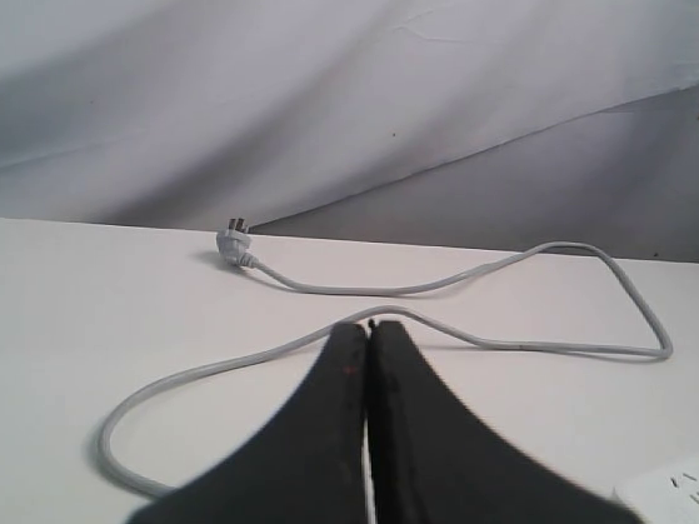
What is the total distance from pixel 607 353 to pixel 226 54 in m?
0.654

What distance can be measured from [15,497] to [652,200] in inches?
41.77

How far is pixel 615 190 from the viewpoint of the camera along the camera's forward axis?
3.531 feet

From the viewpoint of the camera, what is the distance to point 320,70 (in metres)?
0.918

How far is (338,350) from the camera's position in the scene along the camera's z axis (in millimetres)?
103

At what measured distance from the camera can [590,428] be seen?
18.10 inches

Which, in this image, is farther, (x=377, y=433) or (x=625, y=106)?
(x=625, y=106)

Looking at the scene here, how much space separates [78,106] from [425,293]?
598mm

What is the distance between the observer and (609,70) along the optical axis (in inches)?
38.41

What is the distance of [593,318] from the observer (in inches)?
24.67

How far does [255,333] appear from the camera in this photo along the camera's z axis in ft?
1.757

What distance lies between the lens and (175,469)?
38.6 centimetres

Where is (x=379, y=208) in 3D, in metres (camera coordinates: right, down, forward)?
(0.050, -0.090, 1.025)

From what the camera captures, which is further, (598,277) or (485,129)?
(485,129)

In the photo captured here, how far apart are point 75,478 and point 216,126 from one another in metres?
0.650

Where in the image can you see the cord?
(462, 278)

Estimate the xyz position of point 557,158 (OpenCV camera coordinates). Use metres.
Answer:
(0.353, -0.177, 1.035)
